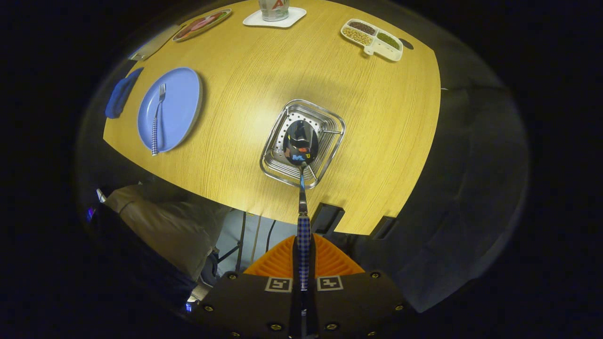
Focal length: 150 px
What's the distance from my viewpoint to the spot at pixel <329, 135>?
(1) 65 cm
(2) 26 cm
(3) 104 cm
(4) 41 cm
2
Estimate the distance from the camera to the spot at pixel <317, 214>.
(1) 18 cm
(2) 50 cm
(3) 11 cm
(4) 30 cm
4
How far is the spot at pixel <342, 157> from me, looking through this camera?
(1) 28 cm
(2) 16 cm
1
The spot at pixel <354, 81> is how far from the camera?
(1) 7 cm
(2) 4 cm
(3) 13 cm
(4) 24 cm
4
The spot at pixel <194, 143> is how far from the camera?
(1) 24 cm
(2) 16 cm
1
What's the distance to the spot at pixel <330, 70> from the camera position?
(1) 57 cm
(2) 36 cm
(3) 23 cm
3
